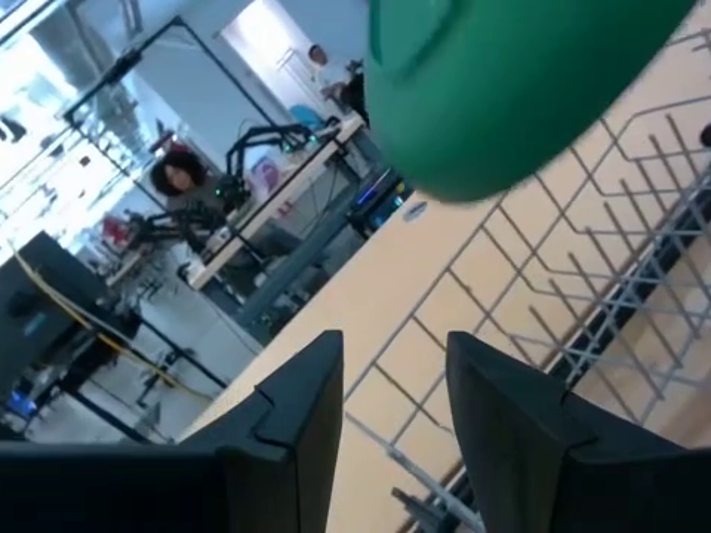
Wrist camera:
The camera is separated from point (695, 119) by 659 mm.
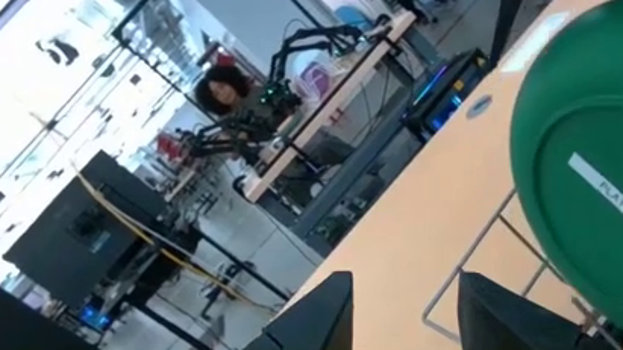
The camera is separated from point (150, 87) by 3762 mm.
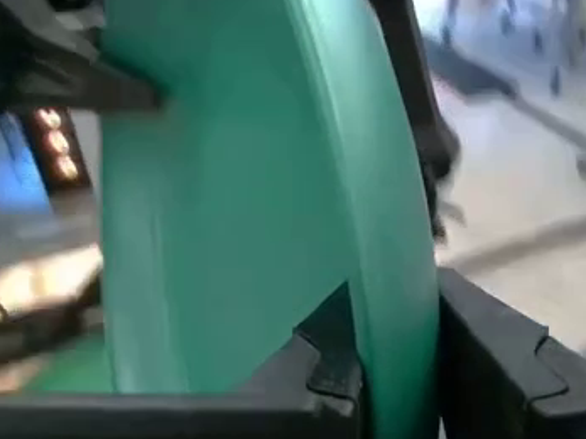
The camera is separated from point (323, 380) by 63 mm.
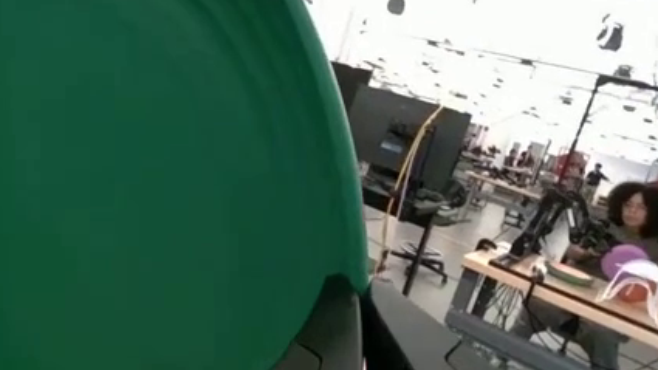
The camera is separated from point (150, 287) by 148 mm.
